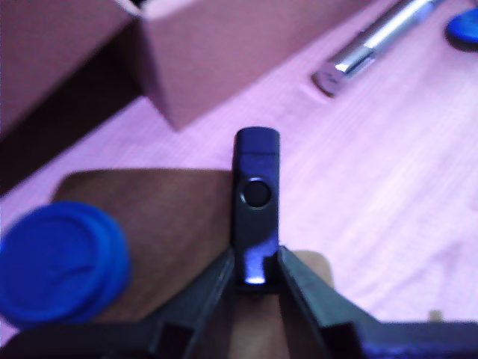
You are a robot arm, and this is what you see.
How wide is the slim black USB drive from the gripper's point of view? Tell me briefly.
Looks like 1.8 cm.
Nearer to camera: the small round blue plastic cup, or the wooden table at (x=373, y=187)? Reply in plain English.
The small round blue plastic cup, by the look of it.
quick check: the slim black USB drive or the long silver pen-like metal tube closer to cam? Answer in a sentence.
Pretty sure it's the slim black USB drive.
